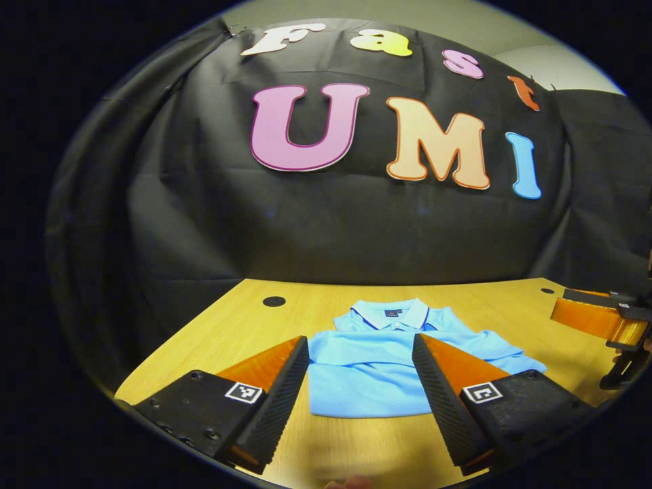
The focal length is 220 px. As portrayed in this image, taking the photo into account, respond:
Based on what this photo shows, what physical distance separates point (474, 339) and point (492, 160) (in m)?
0.57

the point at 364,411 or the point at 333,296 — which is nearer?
the point at 364,411

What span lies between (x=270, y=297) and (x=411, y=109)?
26.42 inches

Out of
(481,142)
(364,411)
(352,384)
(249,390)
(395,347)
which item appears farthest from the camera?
(481,142)

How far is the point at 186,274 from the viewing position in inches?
21.93

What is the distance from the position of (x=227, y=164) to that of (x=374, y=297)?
565mm

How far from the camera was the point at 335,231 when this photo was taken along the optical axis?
0.56m

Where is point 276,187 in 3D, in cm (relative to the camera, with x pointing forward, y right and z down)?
(54.5, -13.5, -16.7)

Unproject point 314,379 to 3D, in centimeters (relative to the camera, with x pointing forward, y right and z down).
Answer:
(22.8, -2.4, 19.3)

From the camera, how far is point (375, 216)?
54.3 centimetres

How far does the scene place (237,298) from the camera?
18.71 inches

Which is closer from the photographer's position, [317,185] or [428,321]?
[428,321]

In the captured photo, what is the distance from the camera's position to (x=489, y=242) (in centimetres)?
51.9

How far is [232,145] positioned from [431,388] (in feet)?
2.21

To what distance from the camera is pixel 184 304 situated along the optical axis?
0.56 metres

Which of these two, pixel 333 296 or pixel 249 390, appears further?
pixel 333 296

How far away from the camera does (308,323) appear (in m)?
0.38

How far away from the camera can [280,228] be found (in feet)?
1.87

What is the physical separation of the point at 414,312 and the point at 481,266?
0.34m

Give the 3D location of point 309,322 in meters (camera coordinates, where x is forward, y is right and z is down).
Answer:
(0.386, -0.036, 0.165)

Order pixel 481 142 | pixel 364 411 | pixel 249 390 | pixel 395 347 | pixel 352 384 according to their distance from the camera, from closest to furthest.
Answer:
pixel 249 390 < pixel 364 411 < pixel 352 384 < pixel 395 347 < pixel 481 142

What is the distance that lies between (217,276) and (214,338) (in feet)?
1.06

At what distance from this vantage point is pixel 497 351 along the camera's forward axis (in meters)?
0.21
